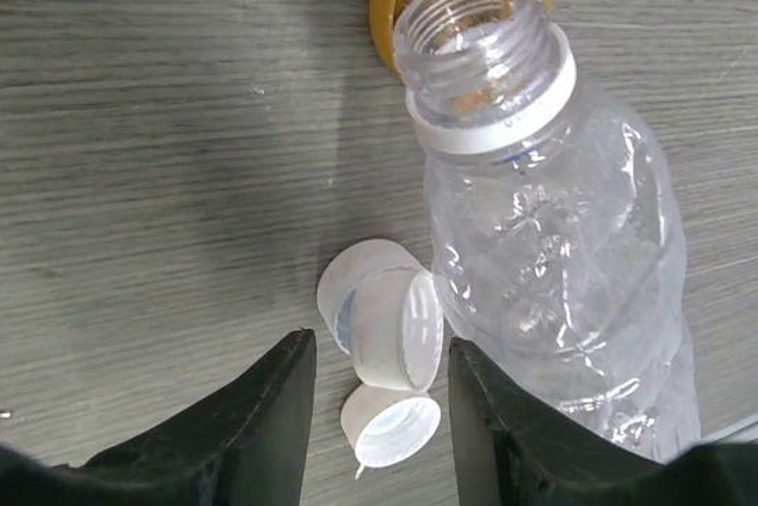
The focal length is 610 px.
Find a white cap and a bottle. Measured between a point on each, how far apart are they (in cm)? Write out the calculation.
White cap: pixel (389, 418), depth ~ 19.1 cm
Bottle: pixel (559, 235), depth ~ 12.5 cm
Difference in the image plane ~ 6.3 cm
Depth difference = 19.1 - 12.5 = 6.6 cm
Straight-line distance = sqrt(difference in the image plane**2 + depth difference**2) = sqrt(6.3**2 + 6.6**2) = 9.1 cm
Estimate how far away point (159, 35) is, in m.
0.111
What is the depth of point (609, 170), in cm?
12.2
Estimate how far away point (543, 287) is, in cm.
13.2
